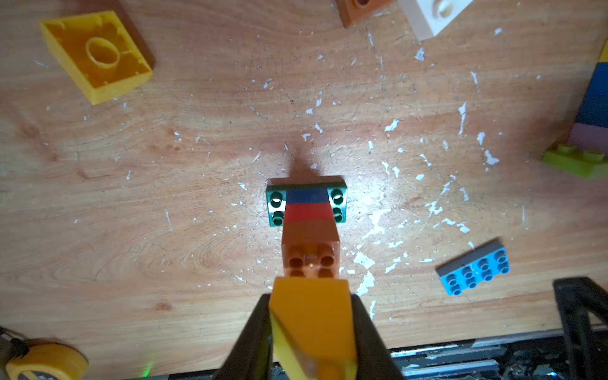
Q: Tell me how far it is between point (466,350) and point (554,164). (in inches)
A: 10.2
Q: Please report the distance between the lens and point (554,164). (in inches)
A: 6.6
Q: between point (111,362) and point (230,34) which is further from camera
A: point (111,362)
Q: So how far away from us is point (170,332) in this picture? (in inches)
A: 9.4
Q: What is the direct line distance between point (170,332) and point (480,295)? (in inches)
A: 13.8
